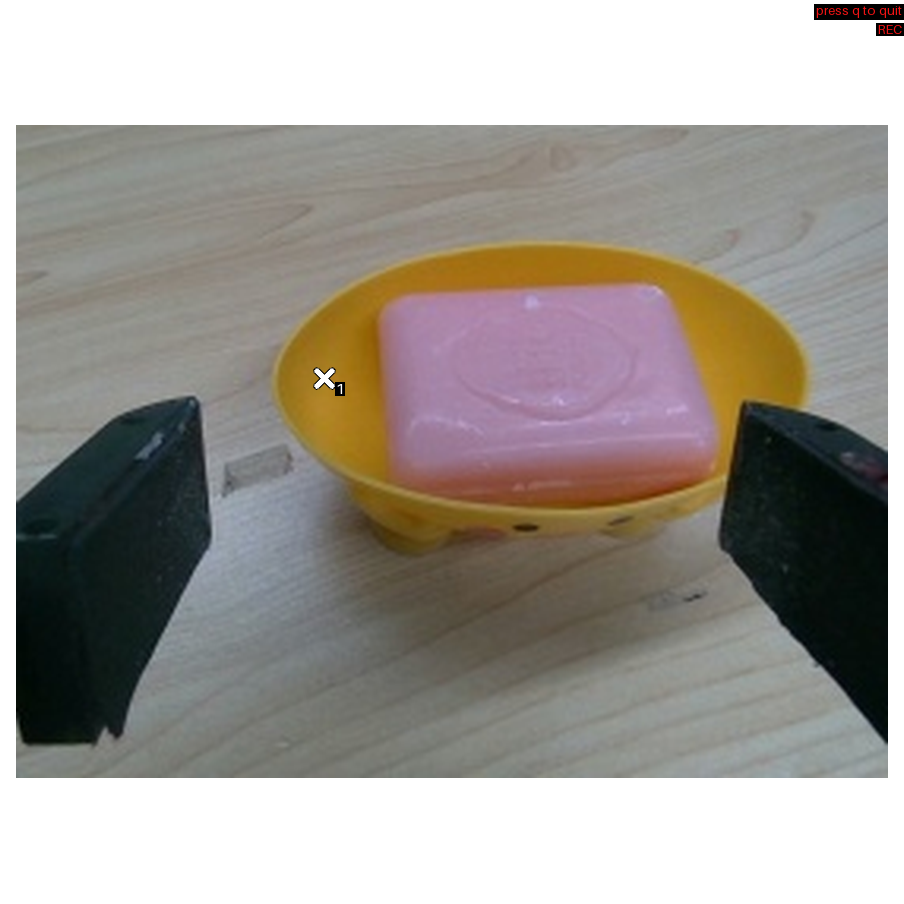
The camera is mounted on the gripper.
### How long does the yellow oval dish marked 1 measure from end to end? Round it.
around 12 cm

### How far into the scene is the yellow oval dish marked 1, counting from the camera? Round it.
around 17 cm

